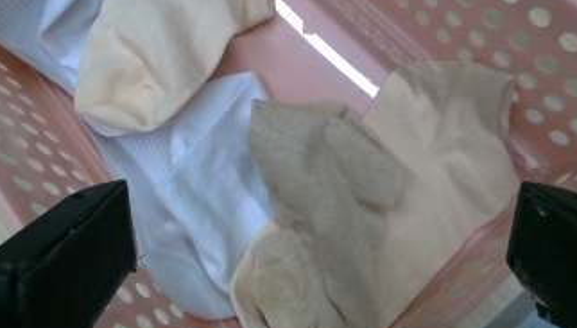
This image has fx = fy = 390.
Point to a paler cream sock. If it isn't there, say 'skip'.
(452,133)
Report the depth value at the peach sock at pixel (158,34). Round it. Say it as you would aloud. If it isn't there, say 'skip'.
twenty centimetres
Locate a beige knitted sock with one point. If it isn't there, say 'skip'.
(319,196)
Locate a ribbed white sock with one point. If it isn't there, say 'skip'.
(203,189)
